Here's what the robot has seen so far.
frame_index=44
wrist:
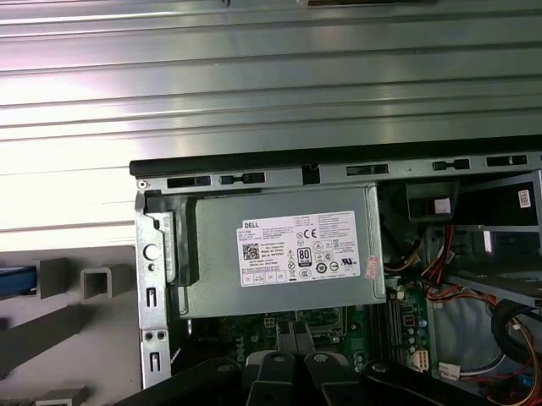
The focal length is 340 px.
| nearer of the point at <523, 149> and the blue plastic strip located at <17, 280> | The point at <523, 149>. |
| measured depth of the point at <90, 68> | 0.38 m. |
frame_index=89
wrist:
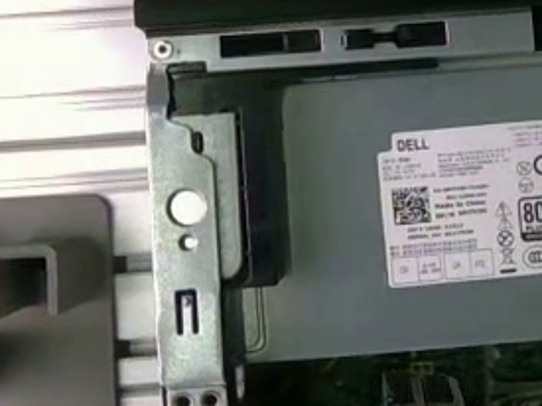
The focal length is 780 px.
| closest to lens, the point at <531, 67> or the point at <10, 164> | The point at <531, 67>. |
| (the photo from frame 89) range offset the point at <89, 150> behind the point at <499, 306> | 0.17 m. |
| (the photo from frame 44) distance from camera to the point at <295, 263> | 0.22 m. |
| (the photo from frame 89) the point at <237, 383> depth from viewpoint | 0.22 m. |
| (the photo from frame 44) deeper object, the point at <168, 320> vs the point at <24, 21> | The point at <24, 21>. |
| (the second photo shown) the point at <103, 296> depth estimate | 0.39 m. |
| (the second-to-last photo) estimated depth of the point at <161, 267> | 0.20 m. |
